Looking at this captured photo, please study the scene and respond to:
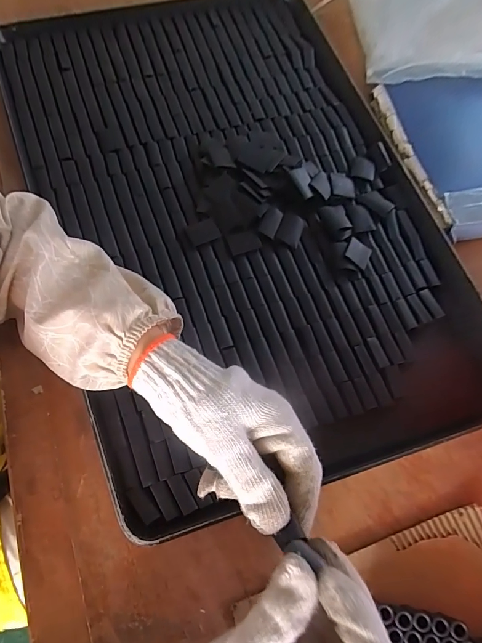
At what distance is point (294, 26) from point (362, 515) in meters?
0.59

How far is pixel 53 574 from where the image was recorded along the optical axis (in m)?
0.24

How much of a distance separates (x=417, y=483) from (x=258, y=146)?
1.248 ft

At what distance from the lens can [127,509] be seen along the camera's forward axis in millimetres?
248

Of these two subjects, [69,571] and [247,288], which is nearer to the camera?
[69,571]

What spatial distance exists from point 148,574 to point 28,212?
0.30 metres

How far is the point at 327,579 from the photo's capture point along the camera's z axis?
6.80 inches

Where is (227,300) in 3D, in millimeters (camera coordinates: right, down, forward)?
(-18, -14, 369)

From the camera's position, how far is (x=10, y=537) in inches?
11.36

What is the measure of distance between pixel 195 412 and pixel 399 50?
550mm

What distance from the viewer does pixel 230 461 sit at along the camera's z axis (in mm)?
208

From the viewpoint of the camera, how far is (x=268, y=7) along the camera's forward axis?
58.5 cm

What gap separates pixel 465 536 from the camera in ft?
1.05

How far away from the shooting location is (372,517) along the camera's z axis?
0.31 m

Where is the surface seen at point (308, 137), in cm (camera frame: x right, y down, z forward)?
(6.4, -19.4, 49.4)

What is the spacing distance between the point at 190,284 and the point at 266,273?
0.08 metres

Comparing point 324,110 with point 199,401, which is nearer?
point 199,401

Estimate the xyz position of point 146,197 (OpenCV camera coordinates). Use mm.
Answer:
(-106, -123, 408)

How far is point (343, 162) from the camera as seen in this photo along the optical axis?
1.583ft

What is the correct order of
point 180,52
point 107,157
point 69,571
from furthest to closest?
1. point 180,52
2. point 107,157
3. point 69,571

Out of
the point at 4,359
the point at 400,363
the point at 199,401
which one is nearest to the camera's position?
the point at 199,401

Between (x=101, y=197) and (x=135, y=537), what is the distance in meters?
0.34

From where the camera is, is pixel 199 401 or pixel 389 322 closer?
pixel 199 401
